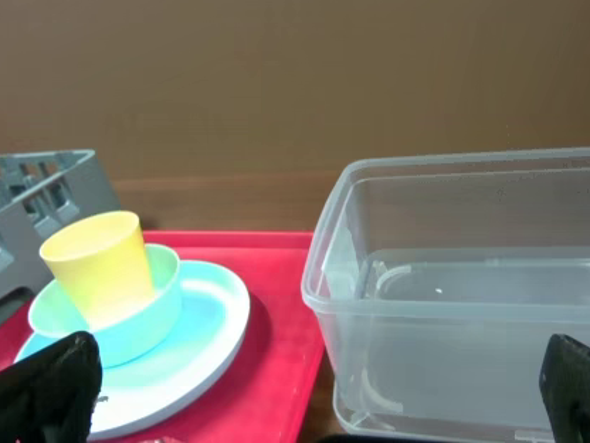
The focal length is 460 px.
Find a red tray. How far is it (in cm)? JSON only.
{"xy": [250, 408], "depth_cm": 30.1}
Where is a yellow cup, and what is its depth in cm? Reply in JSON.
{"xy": [92, 253], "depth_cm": 33.2}
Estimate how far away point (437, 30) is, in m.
0.529
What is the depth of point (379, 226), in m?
0.394
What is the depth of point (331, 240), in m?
0.291
